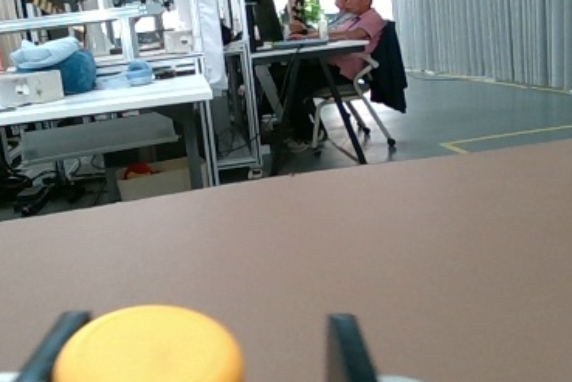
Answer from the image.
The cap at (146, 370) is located 51 mm from the end effector's fingertips.
